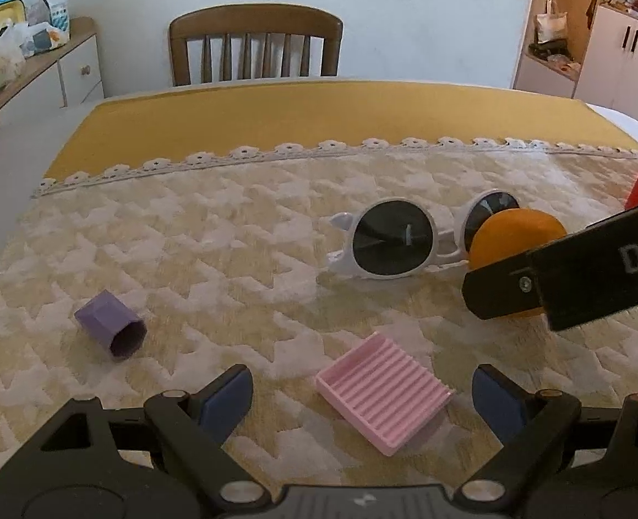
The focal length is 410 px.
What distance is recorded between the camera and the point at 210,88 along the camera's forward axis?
42.4 centimetres

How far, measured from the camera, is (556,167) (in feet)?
1.05

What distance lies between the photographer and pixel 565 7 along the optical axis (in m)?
2.21

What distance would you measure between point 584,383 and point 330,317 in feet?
0.42

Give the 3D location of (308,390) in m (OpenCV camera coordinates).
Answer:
(-0.005, 0.052, 0.161)

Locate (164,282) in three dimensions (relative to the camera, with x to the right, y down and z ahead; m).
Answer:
(-0.081, 0.012, 0.204)

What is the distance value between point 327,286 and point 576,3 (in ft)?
10.60

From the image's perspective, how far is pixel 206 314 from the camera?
0.19 meters

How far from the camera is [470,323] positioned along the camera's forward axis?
0.19 metres

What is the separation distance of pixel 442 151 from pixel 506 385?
25.6cm

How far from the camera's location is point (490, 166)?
0.31 metres

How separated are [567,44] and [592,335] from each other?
10.395 feet

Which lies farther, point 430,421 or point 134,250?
point 134,250

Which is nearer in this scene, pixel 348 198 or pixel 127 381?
pixel 127 381

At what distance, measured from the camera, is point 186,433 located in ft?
0.26

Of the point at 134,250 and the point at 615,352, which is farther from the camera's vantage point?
the point at 134,250

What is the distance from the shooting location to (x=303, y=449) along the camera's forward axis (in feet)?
0.46

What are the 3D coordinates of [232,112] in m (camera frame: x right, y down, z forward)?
(-0.084, -0.140, 0.371)

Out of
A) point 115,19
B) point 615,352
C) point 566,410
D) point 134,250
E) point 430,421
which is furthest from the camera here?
point 115,19

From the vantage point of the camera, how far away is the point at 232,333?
0.18 m

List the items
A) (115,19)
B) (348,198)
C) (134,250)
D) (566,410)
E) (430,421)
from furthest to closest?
(115,19)
(348,198)
(134,250)
(430,421)
(566,410)

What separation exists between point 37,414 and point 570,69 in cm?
302.1

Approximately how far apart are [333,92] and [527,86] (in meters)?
2.85
